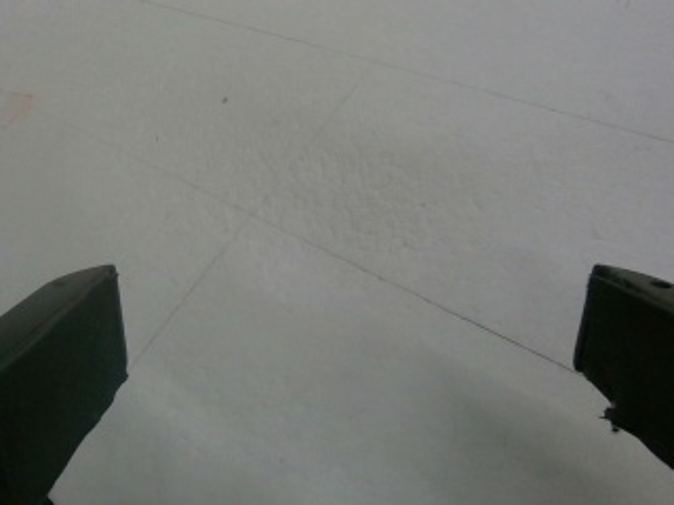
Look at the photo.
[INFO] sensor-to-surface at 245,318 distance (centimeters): 15.2
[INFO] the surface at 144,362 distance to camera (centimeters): 14.8
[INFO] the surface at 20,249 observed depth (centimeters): 17.8
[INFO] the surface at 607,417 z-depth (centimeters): 12.1
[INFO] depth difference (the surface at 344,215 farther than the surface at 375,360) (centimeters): 2.7
